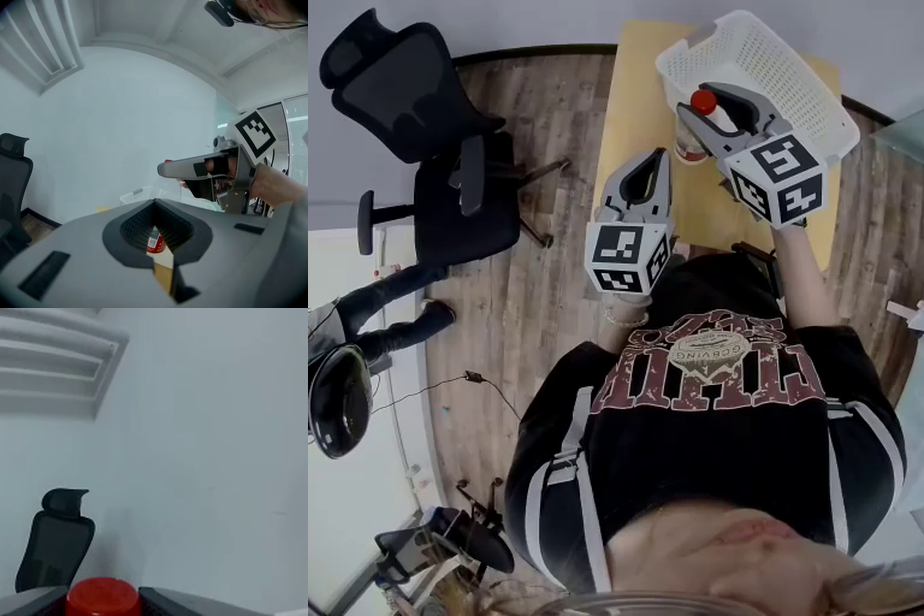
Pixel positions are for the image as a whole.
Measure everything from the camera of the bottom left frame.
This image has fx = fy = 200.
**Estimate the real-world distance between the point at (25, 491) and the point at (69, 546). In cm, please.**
About 62.2 cm

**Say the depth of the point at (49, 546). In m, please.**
About 0.932 m

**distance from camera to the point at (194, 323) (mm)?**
About 899 mm

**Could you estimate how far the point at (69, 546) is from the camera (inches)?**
About 34.5 in

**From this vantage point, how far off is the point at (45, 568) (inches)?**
About 34.3 in

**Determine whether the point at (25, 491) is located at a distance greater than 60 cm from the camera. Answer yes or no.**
Yes

